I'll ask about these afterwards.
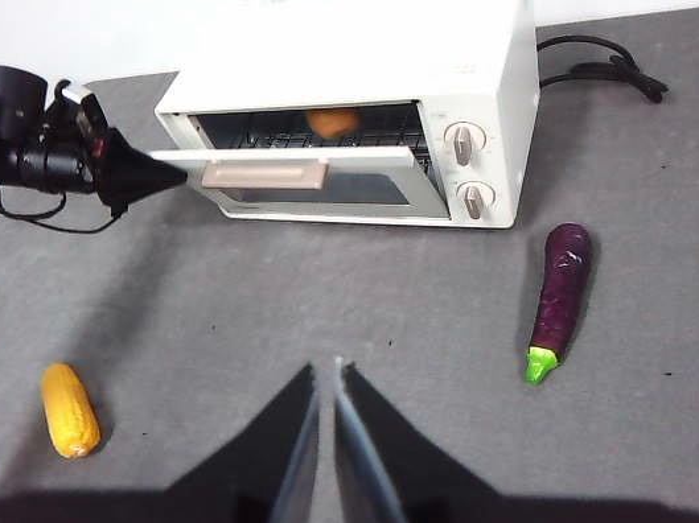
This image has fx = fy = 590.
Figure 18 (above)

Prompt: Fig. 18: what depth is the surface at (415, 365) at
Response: About 23.1 inches

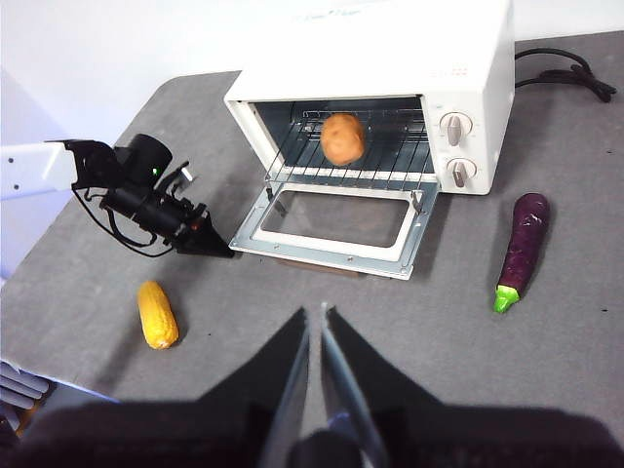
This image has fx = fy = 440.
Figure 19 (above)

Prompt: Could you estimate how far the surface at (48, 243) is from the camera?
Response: About 35.1 inches

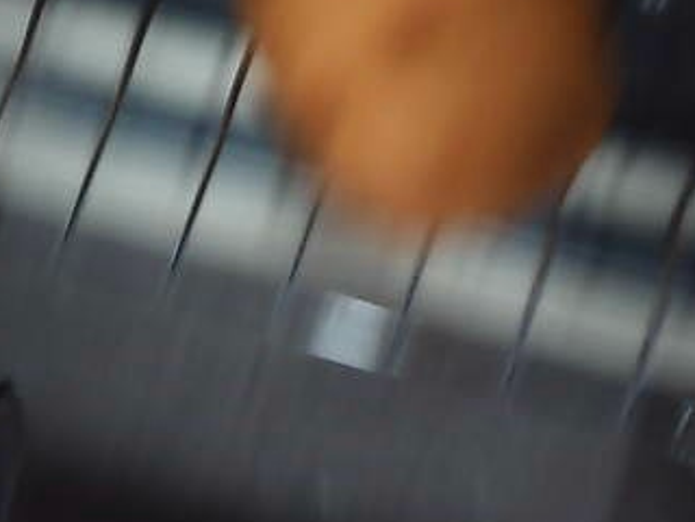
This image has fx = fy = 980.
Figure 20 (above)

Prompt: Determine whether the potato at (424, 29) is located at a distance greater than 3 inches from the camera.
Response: Yes

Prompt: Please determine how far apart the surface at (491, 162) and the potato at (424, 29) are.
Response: About 1.0 inches

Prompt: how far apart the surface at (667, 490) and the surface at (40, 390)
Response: About 6.7 inches

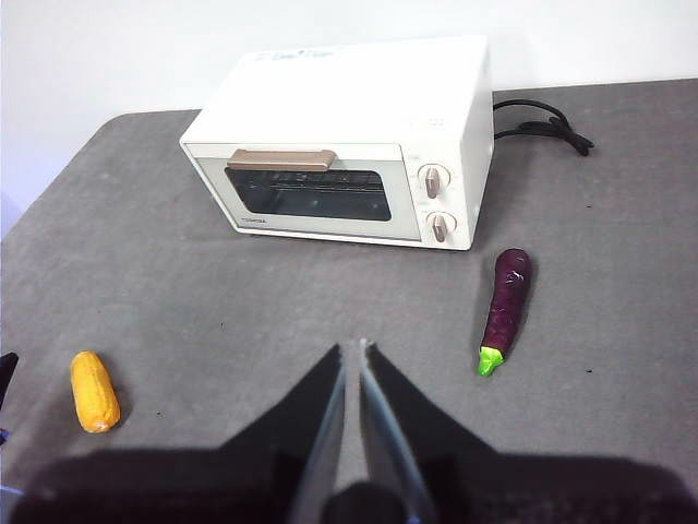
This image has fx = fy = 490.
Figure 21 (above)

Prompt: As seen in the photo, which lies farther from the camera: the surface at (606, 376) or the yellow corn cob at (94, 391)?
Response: The yellow corn cob at (94, 391)

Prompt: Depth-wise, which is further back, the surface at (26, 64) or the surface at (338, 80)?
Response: The surface at (26, 64)

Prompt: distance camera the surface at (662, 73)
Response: About 31.3 inches

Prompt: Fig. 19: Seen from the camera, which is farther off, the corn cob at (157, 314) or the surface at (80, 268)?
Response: The surface at (80, 268)

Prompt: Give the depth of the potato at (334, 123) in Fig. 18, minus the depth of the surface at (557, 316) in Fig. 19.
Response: 3.8 inches

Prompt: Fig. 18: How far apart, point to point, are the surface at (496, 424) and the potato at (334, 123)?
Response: About 12.9 inches

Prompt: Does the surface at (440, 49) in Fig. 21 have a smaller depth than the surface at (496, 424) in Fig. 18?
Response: No

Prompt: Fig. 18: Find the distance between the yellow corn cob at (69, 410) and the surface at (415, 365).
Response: About 14.4 inches

